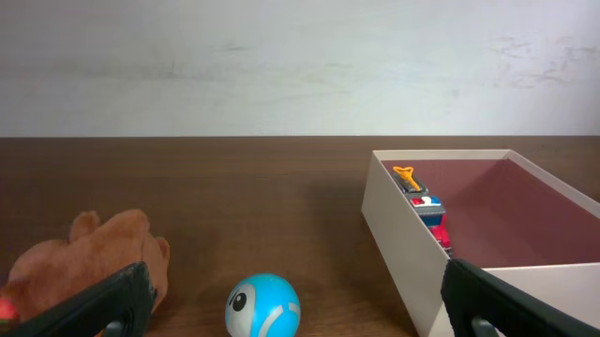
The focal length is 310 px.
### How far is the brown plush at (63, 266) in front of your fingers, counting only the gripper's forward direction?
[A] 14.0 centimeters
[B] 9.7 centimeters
[B]

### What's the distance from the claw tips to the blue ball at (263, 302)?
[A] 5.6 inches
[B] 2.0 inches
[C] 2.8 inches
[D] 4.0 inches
[A]

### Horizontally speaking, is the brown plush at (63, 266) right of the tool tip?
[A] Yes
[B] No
[B]

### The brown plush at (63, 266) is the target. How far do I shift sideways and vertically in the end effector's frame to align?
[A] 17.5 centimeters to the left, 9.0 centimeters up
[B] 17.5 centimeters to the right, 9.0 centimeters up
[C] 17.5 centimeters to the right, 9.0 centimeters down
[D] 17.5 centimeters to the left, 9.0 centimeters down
[D]

